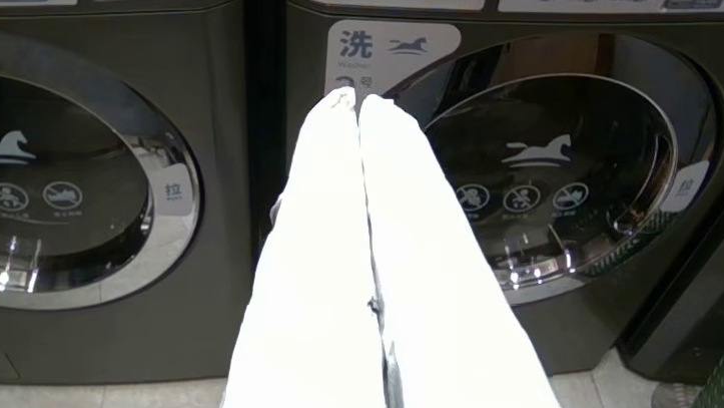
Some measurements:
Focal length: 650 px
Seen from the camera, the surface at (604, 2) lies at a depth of 0.72 meters.
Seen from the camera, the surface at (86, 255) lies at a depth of 0.99 meters.
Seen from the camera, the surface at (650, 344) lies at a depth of 1.36 meters.
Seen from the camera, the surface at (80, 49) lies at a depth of 0.71 meters.
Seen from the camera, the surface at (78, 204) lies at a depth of 0.91 meters.
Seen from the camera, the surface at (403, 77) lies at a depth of 0.78 meters.
